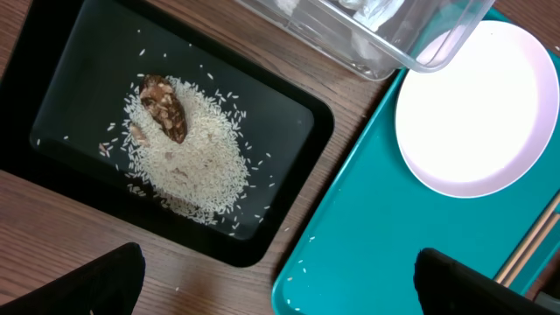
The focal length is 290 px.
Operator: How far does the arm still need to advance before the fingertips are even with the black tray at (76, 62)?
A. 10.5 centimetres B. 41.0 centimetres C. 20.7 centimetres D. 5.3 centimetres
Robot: C.
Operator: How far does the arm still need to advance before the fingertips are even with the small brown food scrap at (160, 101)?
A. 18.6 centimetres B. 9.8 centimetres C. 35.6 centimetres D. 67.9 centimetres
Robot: A.
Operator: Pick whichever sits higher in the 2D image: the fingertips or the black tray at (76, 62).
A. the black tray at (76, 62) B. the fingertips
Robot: A.
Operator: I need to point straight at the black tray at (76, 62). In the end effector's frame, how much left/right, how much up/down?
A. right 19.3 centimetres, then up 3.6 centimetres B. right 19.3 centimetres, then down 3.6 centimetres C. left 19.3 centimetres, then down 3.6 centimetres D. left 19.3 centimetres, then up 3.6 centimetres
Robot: D.
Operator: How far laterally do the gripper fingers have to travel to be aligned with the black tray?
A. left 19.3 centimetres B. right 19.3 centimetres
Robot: A.
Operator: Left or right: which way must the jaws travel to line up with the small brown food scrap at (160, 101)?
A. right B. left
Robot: B.
